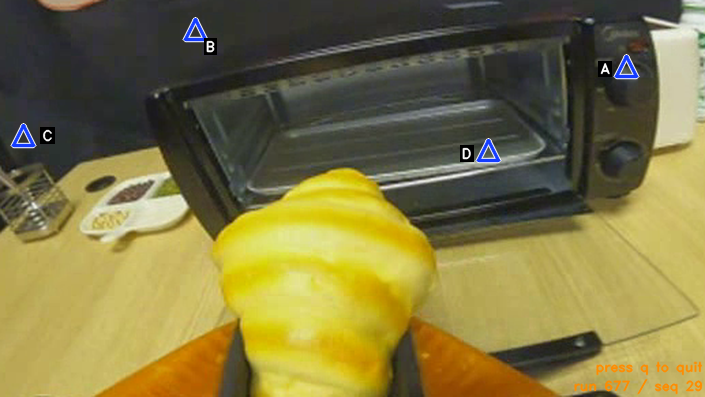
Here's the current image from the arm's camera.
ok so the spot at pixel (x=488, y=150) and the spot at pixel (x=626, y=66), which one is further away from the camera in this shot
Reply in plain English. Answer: Between the spot at pixel (x=626, y=66) and the spot at pixel (x=488, y=150), the one that lies farther from the camera is the spot at pixel (x=488, y=150).
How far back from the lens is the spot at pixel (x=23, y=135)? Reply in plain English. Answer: The range from the camera to the spot at pixel (x=23, y=135) is 830 mm.
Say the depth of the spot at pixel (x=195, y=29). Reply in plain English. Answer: The spot at pixel (x=195, y=29) is at a depth of 707 mm.
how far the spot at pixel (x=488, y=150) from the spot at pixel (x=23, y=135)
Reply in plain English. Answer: The spot at pixel (x=23, y=135) lies at a distance from the spot at pixel (x=488, y=150) of about 1033 mm.
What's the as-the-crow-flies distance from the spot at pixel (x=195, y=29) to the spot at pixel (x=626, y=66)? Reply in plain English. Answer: The direct distance between the spot at pixel (x=195, y=29) and the spot at pixel (x=626, y=66) works out to 710 mm.
